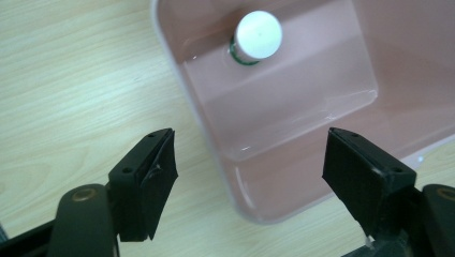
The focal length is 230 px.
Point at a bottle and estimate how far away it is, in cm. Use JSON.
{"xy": [259, 34], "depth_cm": 20.3}
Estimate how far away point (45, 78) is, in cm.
23.2
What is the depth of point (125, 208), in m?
0.07
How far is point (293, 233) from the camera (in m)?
0.29
